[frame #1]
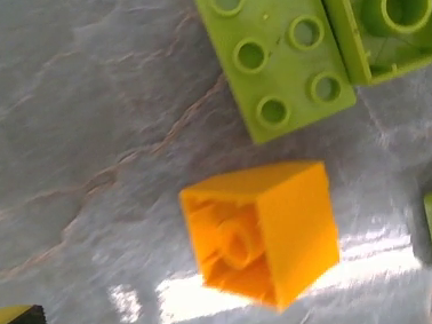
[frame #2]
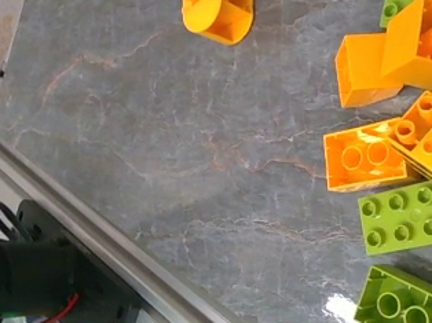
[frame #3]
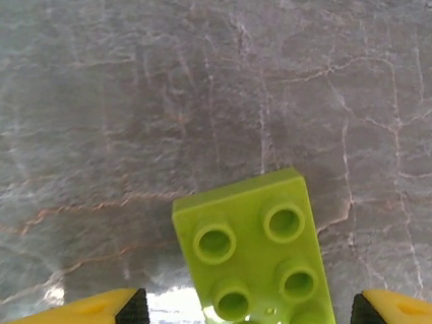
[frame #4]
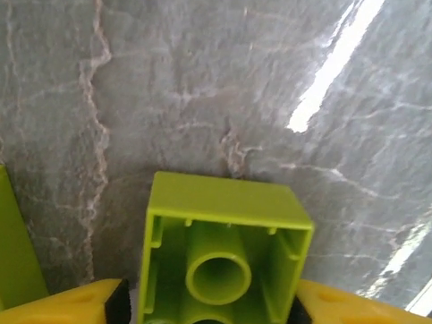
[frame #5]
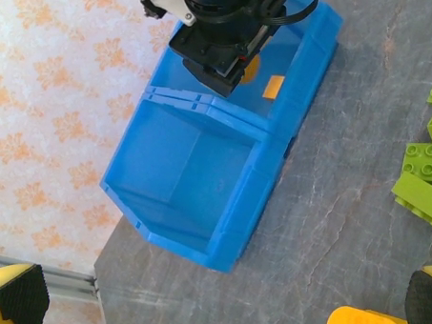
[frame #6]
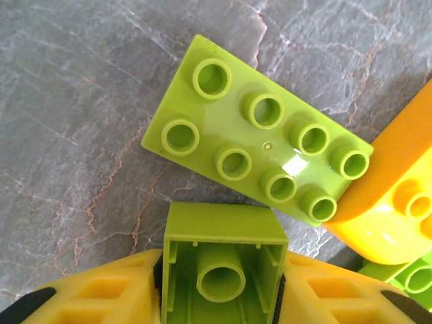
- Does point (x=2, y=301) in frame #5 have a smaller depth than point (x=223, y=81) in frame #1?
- Yes
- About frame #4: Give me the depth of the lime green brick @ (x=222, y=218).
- 6.7 centimetres
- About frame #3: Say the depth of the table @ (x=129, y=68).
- 9.2 centimetres
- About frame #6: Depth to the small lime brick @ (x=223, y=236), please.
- 6.9 centimetres
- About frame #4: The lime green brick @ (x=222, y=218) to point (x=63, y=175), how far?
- 4.2 centimetres
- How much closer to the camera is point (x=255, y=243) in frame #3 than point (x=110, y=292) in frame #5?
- 55.9 centimetres
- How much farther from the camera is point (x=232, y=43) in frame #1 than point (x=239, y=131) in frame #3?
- 2.4 centimetres
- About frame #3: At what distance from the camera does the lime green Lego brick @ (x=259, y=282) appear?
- 9.6 centimetres
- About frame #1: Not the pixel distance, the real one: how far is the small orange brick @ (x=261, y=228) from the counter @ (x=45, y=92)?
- 7.4 centimetres
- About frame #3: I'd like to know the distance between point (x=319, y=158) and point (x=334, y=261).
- 3.0 centimetres
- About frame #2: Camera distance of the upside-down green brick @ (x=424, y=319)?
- 25.5 centimetres
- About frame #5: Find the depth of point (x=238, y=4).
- 27.7 centimetres
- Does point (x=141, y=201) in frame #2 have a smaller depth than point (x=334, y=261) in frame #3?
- No
